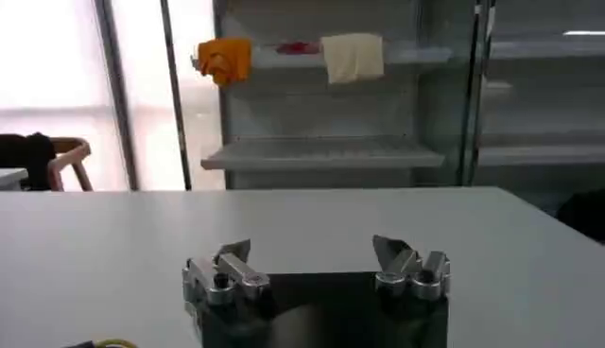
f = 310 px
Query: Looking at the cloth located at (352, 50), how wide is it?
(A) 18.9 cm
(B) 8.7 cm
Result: (A)
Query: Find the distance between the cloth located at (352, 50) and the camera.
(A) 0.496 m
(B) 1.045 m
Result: (B)
